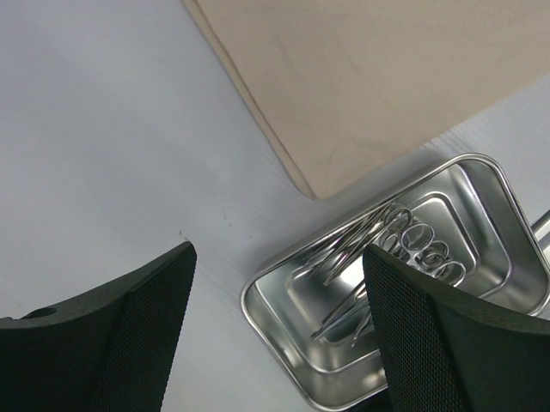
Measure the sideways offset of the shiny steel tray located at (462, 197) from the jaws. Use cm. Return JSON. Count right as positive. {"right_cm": 16.6}
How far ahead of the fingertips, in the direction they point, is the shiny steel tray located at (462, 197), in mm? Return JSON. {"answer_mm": 124}
